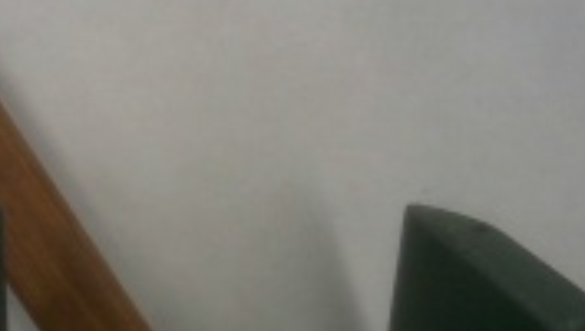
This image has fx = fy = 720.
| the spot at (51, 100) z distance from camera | 13 centimetres |
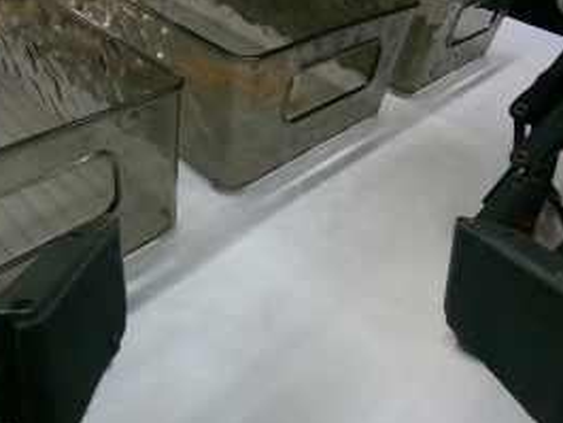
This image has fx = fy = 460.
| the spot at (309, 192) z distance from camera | 26 centimetres |
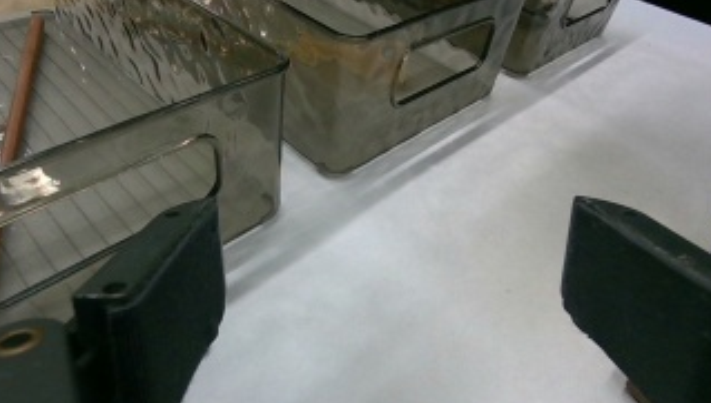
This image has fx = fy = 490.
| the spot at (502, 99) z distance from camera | 33 centimetres |
